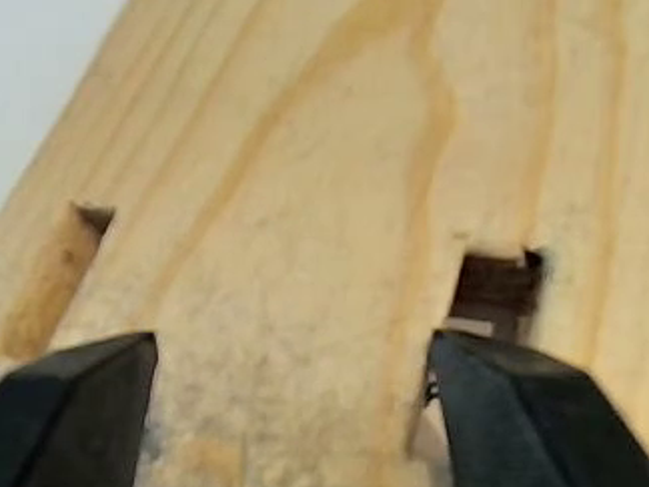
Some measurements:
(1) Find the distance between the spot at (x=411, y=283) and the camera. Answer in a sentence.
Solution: From where the picture was taken, the spot at (x=411, y=283) is about 11.0cm away.
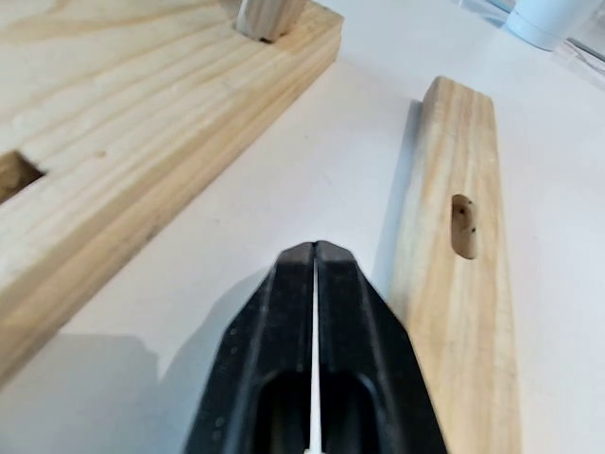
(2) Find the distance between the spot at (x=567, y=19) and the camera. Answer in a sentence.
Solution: From where the picture was taken, the spot at (x=567, y=19) is about 29.5cm away.
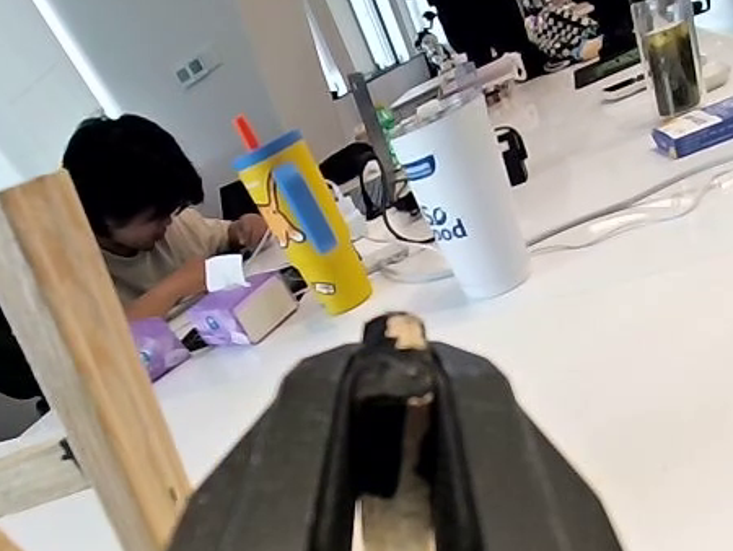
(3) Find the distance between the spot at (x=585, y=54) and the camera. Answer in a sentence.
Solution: From where the picture was taken, the spot at (x=585, y=54) is about 143.6cm away.
